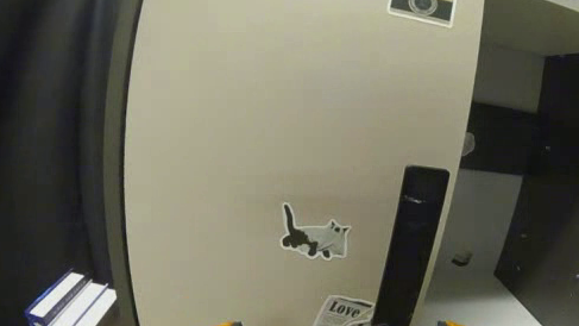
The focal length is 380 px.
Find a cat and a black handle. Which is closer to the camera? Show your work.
Cat: pixel (318, 240), depth ≈ 27.5 cm
Black handle: pixel (422, 189), depth ≈ 23.5 cm
Compare the depths: 23.5 < 27.5
Closer: black handle
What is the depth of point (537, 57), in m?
0.56
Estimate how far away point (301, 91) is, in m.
0.25
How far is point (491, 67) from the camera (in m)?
0.56
